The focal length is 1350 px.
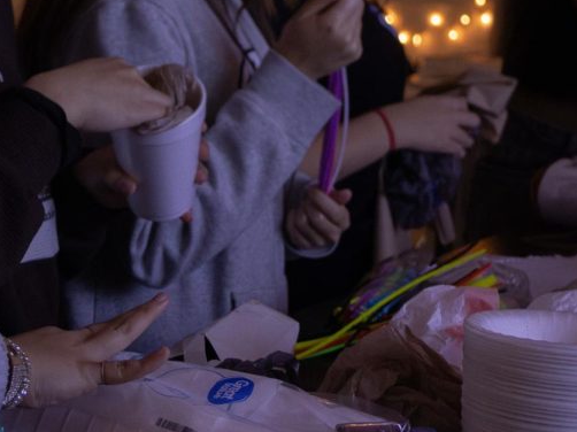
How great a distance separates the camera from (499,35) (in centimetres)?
393

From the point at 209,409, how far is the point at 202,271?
0.81 metres

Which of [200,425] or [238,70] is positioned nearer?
[200,425]

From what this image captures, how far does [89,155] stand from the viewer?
1.50m

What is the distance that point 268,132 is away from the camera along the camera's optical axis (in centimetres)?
166

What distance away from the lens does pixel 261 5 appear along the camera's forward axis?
194cm

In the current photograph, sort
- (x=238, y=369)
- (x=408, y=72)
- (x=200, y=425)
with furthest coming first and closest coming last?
(x=408, y=72), (x=238, y=369), (x=200, y=425)

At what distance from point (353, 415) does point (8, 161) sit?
0.38 m

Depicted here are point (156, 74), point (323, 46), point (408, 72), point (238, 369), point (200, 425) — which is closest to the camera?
point (200, 425)

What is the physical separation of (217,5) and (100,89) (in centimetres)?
55

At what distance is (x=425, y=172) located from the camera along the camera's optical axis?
222 cm

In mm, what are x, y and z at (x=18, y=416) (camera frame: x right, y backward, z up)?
(-194, -978, -145)

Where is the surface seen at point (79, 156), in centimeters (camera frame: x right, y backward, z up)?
(-22, -140, 6)

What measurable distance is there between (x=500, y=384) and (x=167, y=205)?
1.74 feet

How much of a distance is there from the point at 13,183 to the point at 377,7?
1.21 m

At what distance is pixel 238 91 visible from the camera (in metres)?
1.72

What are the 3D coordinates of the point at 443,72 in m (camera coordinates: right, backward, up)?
(0.43, -3.82, 0.40)

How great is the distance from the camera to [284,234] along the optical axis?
1901 millimetres

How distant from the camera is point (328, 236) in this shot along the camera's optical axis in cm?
186

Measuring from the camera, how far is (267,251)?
1.83 metres

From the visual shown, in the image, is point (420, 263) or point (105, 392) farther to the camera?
point (420, 263)

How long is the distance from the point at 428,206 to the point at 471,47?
184 cm

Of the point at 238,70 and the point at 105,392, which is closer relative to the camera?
the point at 105,392
